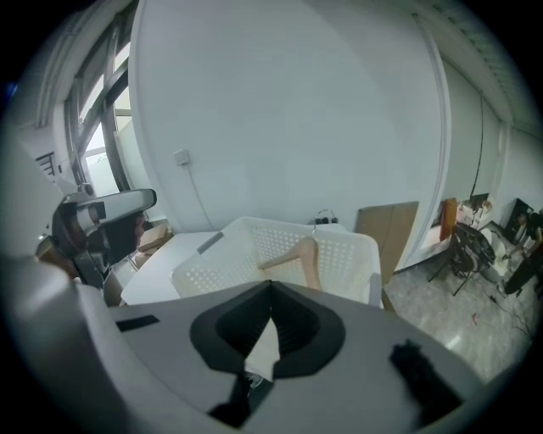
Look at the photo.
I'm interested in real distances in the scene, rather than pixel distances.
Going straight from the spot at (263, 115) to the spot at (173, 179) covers 703 millimeters.
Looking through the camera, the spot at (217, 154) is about 651 millimeters away.
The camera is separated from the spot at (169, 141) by 601 millimeters.
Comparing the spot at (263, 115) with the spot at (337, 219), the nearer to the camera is the spot at (263, 115).
